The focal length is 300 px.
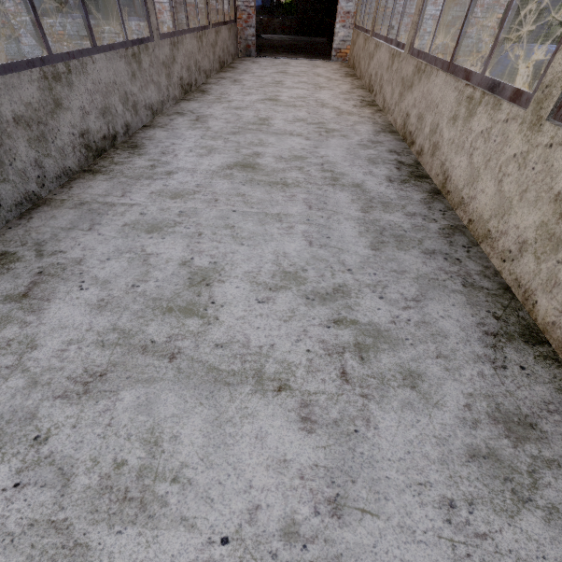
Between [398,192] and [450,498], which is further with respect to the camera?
[398,192]

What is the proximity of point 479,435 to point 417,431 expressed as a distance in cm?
25

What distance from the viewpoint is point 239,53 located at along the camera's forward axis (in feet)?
31.3

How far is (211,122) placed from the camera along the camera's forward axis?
420 centimetres

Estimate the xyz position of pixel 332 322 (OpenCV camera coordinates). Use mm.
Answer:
(275, 224, 1589)

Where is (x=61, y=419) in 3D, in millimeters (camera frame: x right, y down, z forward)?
(-868, 549, 1160)

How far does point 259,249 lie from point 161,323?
820 millimetres

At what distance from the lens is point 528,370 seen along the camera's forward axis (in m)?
1.42

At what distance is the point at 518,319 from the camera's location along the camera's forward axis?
1.66 metres

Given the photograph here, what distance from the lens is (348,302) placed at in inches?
67.0

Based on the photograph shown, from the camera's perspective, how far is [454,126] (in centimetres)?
270

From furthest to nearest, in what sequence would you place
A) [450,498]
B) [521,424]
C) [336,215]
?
[336,215], [521,424], [450,498]

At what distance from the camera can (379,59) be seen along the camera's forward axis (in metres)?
5.57

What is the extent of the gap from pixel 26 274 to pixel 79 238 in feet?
1.34

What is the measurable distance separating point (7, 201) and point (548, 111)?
351cm

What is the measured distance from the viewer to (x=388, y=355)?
1.45 metres

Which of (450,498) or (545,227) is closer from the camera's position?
(450,498)

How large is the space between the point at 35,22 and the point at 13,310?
7.62 feet

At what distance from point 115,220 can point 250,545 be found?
218cm

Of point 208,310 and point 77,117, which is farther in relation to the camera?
point 77,117

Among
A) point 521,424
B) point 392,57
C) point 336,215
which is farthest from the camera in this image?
point 392,57

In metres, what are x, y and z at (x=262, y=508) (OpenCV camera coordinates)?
(-0.06, 0.76, 0.98)

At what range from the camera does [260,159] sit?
327 centimetres
